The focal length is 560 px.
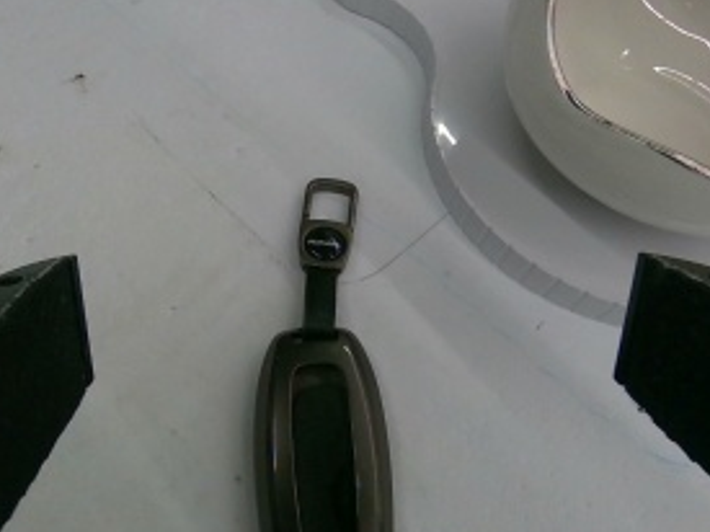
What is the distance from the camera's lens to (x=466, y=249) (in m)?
0.226

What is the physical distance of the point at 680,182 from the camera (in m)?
0.169

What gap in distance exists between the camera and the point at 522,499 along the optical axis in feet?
0.610

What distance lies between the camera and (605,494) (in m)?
0.189

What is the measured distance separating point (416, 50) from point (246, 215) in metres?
0.120

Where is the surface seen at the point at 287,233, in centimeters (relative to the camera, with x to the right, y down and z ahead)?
(-2.7, -1.3, 22.0)

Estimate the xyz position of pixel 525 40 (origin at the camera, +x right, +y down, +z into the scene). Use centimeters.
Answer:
(5.5, -7.4, 18.7)

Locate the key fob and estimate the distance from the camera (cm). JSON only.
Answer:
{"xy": [326, 442], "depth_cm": 17.5}

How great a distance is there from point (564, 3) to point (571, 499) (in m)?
0.171

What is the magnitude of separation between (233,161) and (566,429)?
0.161m

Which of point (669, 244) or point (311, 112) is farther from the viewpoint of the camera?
point (311, 112)

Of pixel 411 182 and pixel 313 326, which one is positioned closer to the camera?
pixel 313 326

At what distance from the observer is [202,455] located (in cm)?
18.0

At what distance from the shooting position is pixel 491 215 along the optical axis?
21.8 centimetres

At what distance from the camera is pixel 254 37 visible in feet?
0.882

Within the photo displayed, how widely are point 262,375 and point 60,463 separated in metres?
0.071

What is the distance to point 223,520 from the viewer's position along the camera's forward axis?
0.172 meters

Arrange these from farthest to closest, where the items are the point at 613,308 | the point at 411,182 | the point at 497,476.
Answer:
1. the point at 411,182
2. the point at 613,308
3. the point at 497,476
